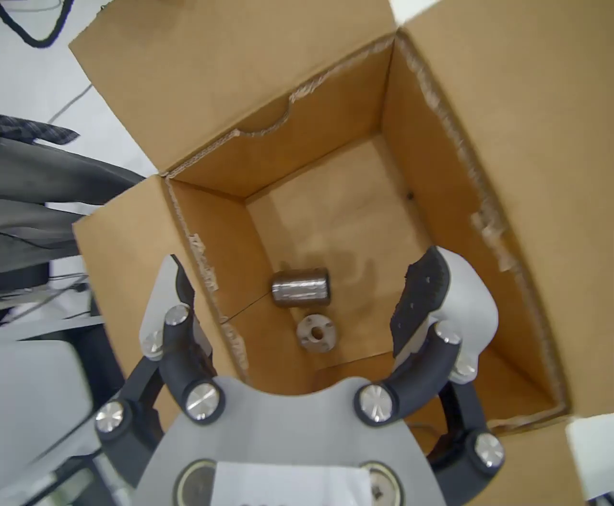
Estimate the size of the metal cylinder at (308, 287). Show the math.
Actual size ~ 7.7 cm
Edge pixels: (271, 290), (329, 286)
Size in the image = sqrt((329 - 271)**2 + (290 - 286)**2) = 58 px
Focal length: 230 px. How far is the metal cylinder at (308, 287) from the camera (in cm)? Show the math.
Distance = focal length * actual size / size in the image = 230 * 7.7 / 58 = 30.5 cm
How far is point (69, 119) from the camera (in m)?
1.187
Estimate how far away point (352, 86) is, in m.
0.189
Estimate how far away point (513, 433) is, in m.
0.145
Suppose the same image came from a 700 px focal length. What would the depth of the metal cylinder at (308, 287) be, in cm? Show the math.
Distance = focal length * actual size / size in the image = 700 * 7.7 / 58 = 92.9 cm
